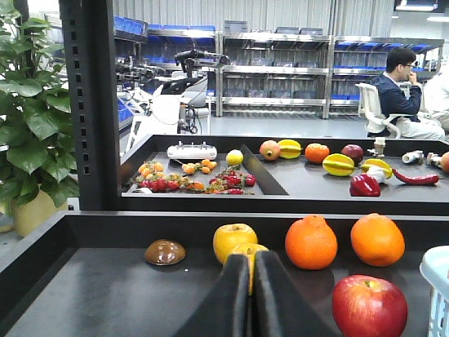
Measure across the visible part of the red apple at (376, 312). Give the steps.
True size ≈ 9.6 cm
Edge pixels: (332, 312), (407, 312)
Size in the image = 407 − 332 = 75 px
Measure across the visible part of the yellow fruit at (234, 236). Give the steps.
True size ≈ 7.6 cm
Edge pixels: (214, 249), (250, 227)
Size in the image = √((250 − 214)² + (249 − 227)²) = 42 px
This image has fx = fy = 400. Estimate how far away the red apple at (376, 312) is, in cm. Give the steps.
Distance from the camera = focal length × true size / size in the image = 400 × 9.6 / 75 = 51.2 cm
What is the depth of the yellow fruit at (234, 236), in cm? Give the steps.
Distance from the camera = focal length × true size / size in the image = 400 × 7.6 / 42 = 72.4 cm
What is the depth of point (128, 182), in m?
1.193
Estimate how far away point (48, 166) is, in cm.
215.0
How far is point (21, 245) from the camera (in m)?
0.655
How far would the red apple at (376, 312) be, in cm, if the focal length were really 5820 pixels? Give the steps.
Distance from the camera = focal length × true size / size in the image = 5820 × 9.6 / 75 = 745.0 cm
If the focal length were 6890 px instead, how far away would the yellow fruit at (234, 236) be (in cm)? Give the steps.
Distance from the camera = focal length × true size / size in the image = 6890 × 7.6 / 42 = 1246.8 cm
